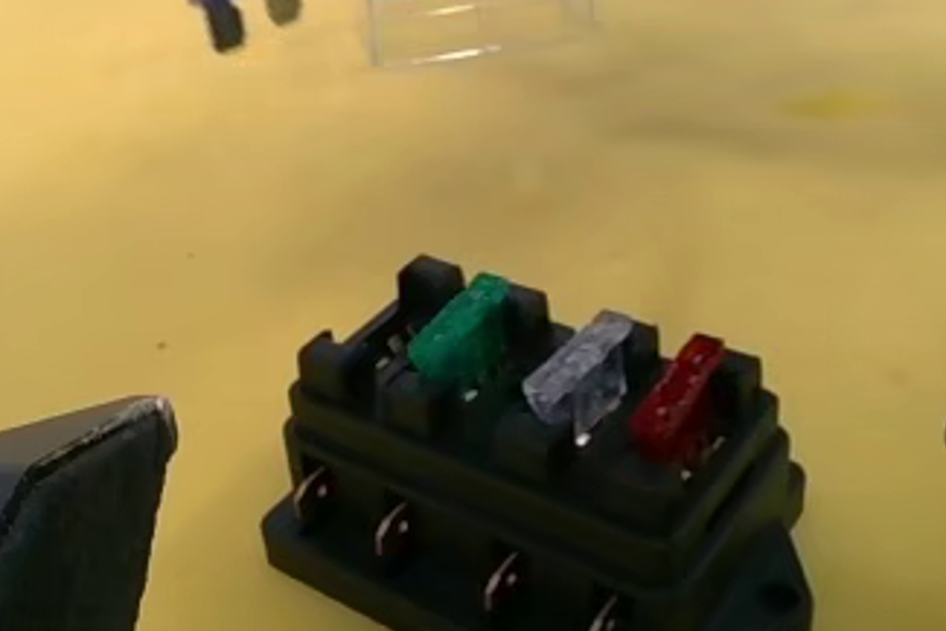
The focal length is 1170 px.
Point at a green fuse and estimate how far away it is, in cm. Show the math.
Location: (458, 347)
Opposite edges: (444, 308), (500, 364)
Apparent size = √((500 - 444)² + (364 - 308)²) = 79 px
Actual size ≈ 1.1 cm
Distance from the camera = focal length × actual size / apparent size = 1170 × 1.1 / 79 = 16.3 cm
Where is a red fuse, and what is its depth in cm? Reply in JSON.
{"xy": [670, 420], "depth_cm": 13.5}
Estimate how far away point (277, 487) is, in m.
0.187
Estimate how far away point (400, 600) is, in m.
0.155
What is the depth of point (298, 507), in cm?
16.4
